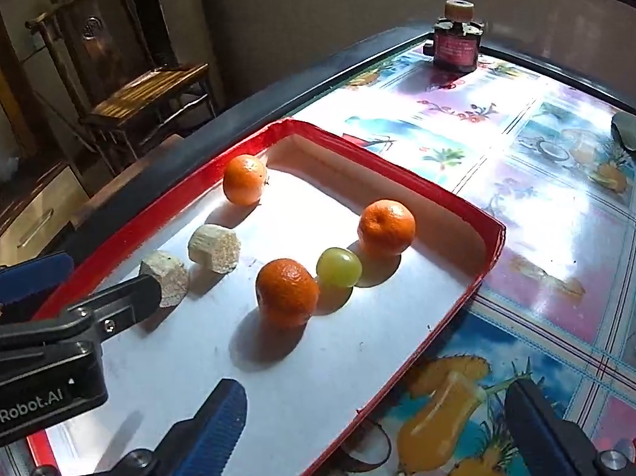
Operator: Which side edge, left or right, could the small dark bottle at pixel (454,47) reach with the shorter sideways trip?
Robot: right
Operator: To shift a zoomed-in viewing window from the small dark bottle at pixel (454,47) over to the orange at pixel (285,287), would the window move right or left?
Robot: left
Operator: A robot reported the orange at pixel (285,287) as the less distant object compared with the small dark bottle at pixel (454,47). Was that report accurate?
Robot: yes
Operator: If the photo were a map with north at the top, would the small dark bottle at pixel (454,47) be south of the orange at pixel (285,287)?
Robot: no
